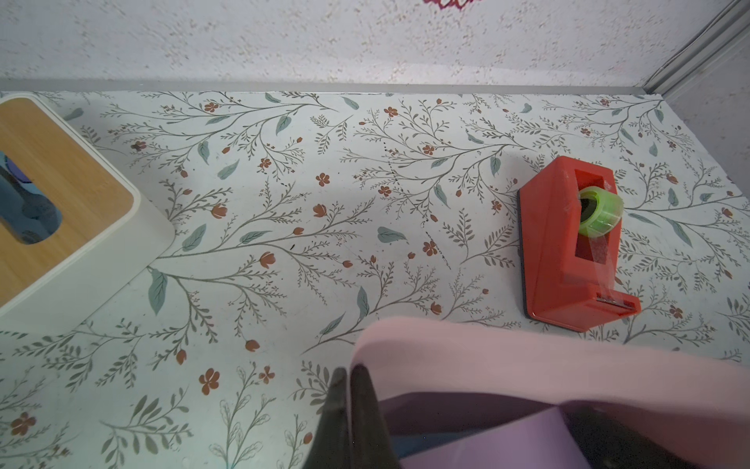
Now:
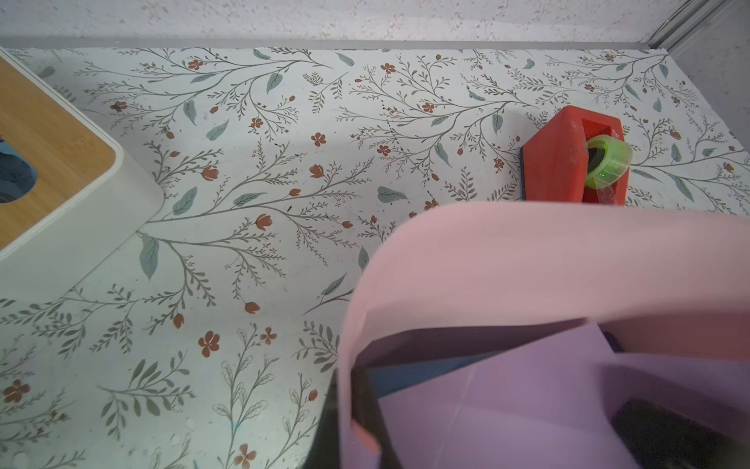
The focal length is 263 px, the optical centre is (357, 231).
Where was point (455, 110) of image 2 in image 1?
[454, 152]
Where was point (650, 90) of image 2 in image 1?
[646, 134]
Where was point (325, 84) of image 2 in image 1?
[330, 126]
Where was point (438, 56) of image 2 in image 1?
[439, 101]
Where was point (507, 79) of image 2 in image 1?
[505, 123]
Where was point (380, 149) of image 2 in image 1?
[381, 190]
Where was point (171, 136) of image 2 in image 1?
[185, 175]
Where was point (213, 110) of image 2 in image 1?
[225, 151]
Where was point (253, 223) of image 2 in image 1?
[257, 260]
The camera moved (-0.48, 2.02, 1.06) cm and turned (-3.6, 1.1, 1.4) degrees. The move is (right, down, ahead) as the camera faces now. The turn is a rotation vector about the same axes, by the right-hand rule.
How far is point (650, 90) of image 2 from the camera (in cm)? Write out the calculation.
Match in image 1: (646, 134)
Lens distortion: small, but non-square pixels can throw off triangulation
Depth by eye ≈ 38.4 cm
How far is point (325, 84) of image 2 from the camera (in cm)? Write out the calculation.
Match in image 1: (330, 126)
Lens distortion: small, but non-square pixels can throw off triangulation
Depth by eye ≈ 31.5 cm
